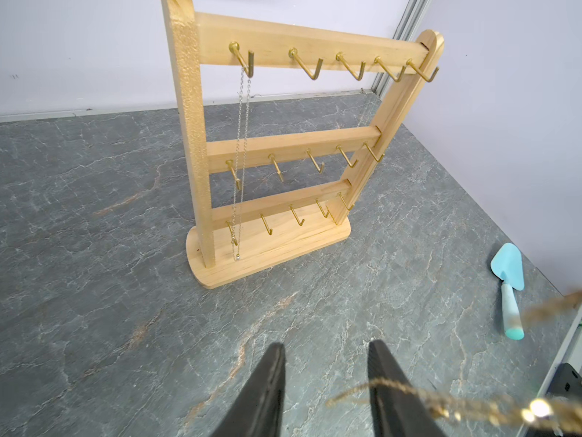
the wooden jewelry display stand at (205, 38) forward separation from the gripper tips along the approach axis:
10.6 cm
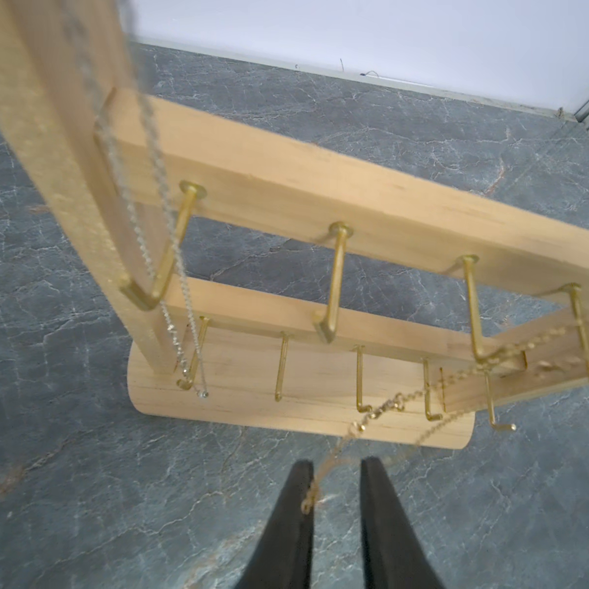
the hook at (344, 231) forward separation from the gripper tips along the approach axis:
2.5 cm
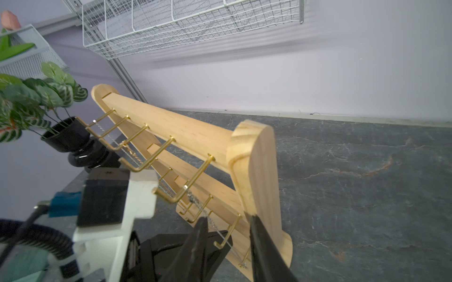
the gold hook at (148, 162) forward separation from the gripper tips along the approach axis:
2.6 cm
